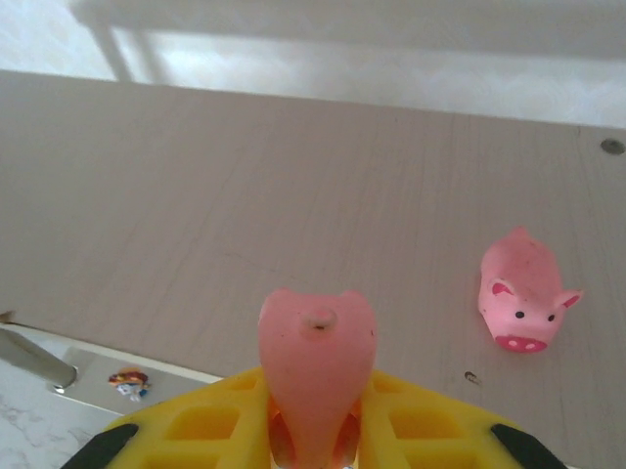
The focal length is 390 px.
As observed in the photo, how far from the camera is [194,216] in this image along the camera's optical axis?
0.213m

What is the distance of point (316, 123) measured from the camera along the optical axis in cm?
25.6

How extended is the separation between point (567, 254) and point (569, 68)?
201 mm

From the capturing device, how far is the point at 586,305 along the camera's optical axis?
16.6 cm

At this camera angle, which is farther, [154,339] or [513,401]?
[154,339]

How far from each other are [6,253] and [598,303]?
0.959ft

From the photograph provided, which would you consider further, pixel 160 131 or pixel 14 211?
pixel 160 131

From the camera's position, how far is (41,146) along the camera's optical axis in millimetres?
261

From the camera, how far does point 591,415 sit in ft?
0.460

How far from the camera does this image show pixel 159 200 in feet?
0.727

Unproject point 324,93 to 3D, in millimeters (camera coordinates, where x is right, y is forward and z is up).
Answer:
(11, 375, 141)

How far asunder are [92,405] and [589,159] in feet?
1.693

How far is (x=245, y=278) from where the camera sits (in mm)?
186

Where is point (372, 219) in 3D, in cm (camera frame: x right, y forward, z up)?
(3.1, 20.3, 1.0)

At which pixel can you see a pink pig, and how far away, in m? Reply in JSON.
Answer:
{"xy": [315, 342], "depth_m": 0.078}

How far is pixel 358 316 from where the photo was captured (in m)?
0.083

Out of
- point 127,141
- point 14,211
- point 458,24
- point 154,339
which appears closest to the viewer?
point 154,339

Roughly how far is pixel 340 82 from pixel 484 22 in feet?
0.417
